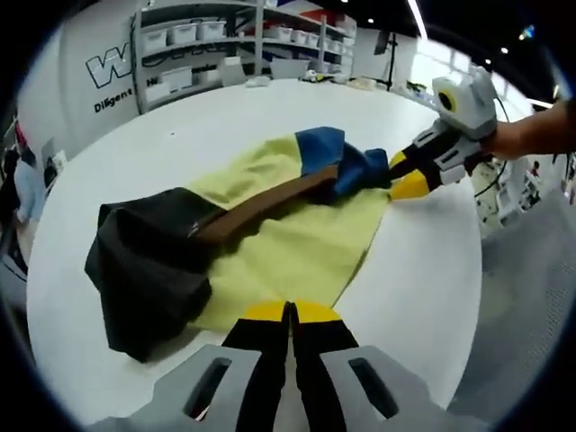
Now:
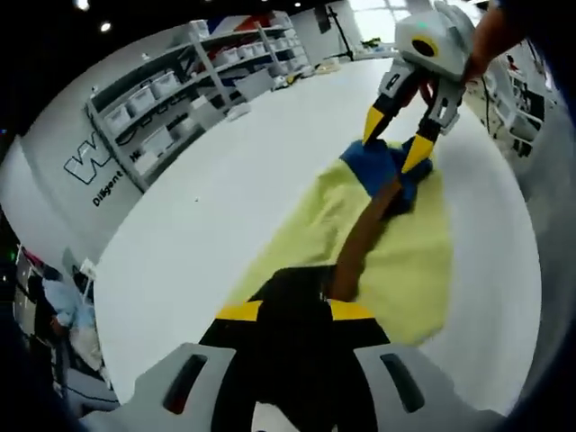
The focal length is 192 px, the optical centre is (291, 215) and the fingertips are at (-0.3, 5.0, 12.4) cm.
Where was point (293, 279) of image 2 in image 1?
[178, 198]
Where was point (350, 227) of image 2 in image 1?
[264, 189]
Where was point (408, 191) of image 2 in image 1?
[340, 184]
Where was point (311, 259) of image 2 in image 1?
[207, 193]
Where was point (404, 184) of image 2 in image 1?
[341, 177]
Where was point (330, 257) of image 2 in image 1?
[227, 203]
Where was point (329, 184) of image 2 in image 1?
[272, 150]
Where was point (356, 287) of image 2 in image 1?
[238, 244]
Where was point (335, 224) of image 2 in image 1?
[251, 180]
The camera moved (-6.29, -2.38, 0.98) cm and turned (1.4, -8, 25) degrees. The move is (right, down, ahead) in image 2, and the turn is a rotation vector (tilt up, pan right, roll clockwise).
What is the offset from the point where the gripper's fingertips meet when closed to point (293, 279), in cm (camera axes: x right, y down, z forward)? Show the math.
Same point in image 1: (178, 198)
Lens distortion: too large to triangulate
Estimated depth ~ 12.5 cm
Right of the camera ~ 0.1 cm
Down from the camera ~ 4.4 cm
From the fingertips = (right, down, depth) - fingertips = (0.1, 4.4, 12.5) - (-0.3, 5.0, 12.4) = (0.4, -0.6, 0.1) cm
Would the fingertips close on that exact spot? yes
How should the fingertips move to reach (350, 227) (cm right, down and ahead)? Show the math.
Same point in image 1: (264, 189)
Lens distortion: small
With the camera's turn undone = (264, 189) rotated by (-1.4, 8, -25) degrees = (283, 202)
Parallax in x = 283 - 350 = -67 px
Pixels from centre = 283 - 291 = -8 px
Depth = (focal length * move right - pixels from centre * move ahead) / parallax = (192 * (-6.29) - (-8) * 0.98) / (-67) = (-1207.68 - (-7.84)) / (-67) = -1199.84 / (-67) = 17.9 cm
Right of the camera ~ 5.7 cm
Down from the camera ~ 1.2 cm
From the fingertips = (right, down, depth) - fingertips = (5.7, 1.2, 17.9) - (-0.3, 5.0, 12.4) = (6.0, -3.8, 5.5) cm
Would the fingertips close on that exact spot? no
